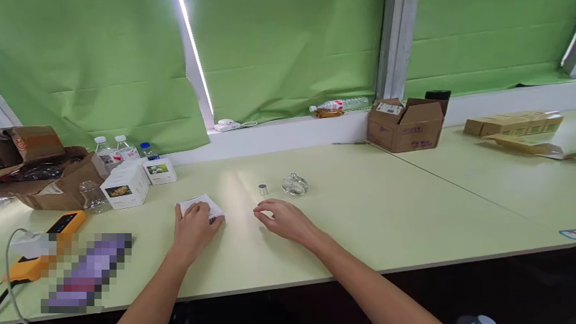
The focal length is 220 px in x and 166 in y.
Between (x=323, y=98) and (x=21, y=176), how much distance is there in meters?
1.035

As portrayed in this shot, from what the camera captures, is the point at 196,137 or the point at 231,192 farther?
the point at 196,137

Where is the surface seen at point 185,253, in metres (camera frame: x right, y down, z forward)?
(-0.178, 0.207, 0.382)

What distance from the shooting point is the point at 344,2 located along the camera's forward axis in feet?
2.265

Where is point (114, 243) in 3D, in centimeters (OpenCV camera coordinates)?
(-35.4, 22.3, 41.8)

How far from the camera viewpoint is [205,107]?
761mm

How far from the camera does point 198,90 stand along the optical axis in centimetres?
71.0

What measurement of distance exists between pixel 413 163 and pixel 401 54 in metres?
0.496

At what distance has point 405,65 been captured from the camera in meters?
0.875

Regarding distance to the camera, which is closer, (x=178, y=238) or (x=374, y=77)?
(x=178, y=238)

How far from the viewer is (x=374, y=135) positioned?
0.885 metres

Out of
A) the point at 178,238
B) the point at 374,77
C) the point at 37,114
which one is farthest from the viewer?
the point at 374,77

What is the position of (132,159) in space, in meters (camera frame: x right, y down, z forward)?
(-0.531, -0.007, 0.674)

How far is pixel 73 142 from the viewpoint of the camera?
0.700 meters

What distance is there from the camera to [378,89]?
0.942m

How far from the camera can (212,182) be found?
2.235 feet

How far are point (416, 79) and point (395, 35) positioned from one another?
24.1 centimetres

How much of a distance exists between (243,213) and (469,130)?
0.894 m

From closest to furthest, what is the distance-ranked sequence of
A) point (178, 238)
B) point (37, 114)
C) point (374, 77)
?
1. point (178, 238)
2. point (37, 114)
3. point (374, 77)

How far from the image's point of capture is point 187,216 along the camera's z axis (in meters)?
0.450

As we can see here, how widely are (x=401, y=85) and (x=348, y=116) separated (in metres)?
0.267

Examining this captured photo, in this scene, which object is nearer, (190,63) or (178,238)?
(178,238)

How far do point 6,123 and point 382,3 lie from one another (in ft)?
4.689
